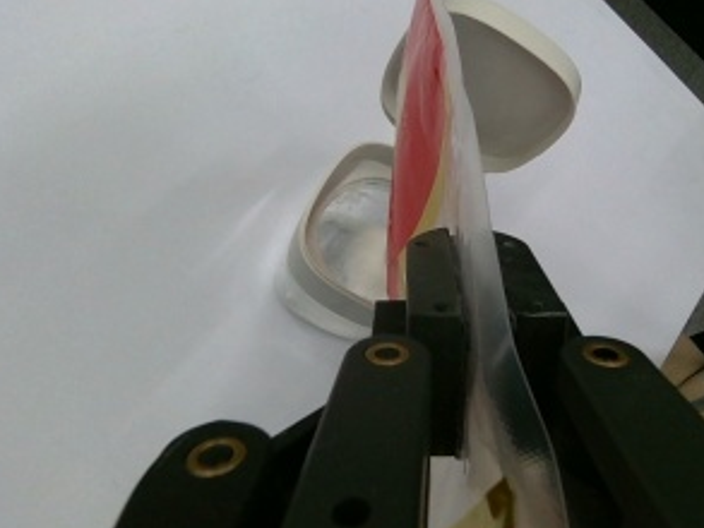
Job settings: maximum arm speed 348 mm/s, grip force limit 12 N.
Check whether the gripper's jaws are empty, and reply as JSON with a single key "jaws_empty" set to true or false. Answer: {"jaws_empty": false}
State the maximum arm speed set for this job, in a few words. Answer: 348 mm/s
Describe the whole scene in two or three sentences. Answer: A black gripper with brass-coloured rings at its joints holds a thin, partly clear plastic packet with red and yellow areas. Behind the packet, an off-white container with its lid open sits on a white surface. Darker areas are visible at the right edge of the view.
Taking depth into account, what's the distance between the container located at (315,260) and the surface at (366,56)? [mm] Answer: 203 mm.
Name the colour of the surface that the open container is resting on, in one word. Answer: White
